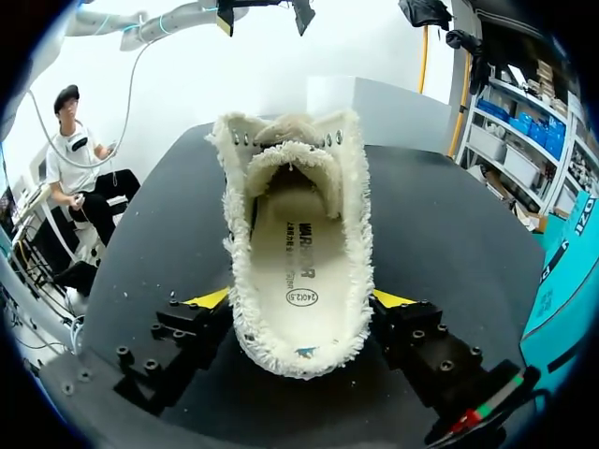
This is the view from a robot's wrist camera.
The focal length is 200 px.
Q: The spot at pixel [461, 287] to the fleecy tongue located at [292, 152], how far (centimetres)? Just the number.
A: 17.7
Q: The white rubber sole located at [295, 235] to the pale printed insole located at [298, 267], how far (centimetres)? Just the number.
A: 2.7
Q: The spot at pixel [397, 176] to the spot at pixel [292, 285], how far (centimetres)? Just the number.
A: 24.5
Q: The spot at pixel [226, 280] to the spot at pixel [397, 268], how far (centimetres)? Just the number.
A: 13.4
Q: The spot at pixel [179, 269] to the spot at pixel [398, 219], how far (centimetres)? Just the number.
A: 21.5
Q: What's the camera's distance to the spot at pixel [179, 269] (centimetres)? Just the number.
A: 13.6
